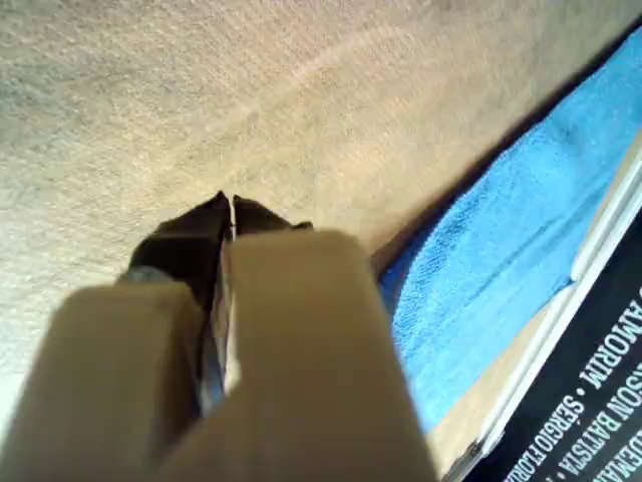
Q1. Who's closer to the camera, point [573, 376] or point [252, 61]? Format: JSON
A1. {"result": "point [252, 61]"}

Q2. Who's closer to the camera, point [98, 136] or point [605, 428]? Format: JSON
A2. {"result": "point [98, 136]"}

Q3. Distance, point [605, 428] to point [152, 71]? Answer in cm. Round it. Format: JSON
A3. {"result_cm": 80}

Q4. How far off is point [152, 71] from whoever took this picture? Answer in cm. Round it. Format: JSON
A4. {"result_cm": 8}

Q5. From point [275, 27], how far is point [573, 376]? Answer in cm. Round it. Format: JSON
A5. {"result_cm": 74}

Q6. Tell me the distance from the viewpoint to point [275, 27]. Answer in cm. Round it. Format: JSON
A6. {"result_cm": 9}

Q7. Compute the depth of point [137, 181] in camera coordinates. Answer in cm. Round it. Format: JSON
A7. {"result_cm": 9}

